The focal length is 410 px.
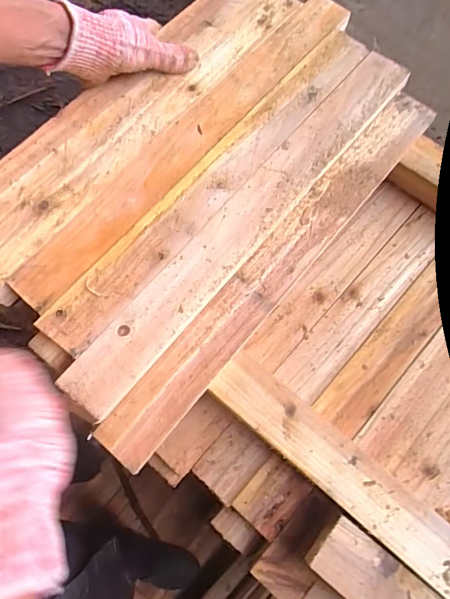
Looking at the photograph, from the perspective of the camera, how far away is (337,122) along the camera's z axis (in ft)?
1.432

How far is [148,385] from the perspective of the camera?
14.73 inches

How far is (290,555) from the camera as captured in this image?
0.390 m

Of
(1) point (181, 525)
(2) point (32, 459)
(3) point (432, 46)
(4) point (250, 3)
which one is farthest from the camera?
(3) point (432, 46)

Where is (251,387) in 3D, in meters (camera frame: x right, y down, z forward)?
(0.025, 0.085, 0.394)

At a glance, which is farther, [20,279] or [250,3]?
[250,3]

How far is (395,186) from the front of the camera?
499 mm

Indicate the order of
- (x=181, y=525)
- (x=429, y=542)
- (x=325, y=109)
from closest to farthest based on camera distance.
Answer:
(x=429, y=542)
(x=325, y=109)
(x=181, y=525)

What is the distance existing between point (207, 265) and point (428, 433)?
291 millimetres

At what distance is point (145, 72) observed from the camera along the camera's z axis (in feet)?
1.467

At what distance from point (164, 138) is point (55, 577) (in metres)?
0.385

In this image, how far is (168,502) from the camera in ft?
3.679

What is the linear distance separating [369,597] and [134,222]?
1.308 ft

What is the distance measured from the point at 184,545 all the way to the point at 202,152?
1.036m

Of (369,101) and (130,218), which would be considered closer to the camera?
(130,218)

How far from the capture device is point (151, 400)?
14.47 inches

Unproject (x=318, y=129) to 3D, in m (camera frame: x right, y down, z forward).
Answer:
(0.100, -0.183, 0.435)

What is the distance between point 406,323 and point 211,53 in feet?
1.246

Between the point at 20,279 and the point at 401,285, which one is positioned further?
the point at 401,285

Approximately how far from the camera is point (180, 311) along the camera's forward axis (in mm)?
373

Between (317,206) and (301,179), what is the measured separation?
0.034 m

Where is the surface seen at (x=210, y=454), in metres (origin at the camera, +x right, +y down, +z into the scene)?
(-0.014, 0.158, 0.415)

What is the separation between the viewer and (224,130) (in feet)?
1.418
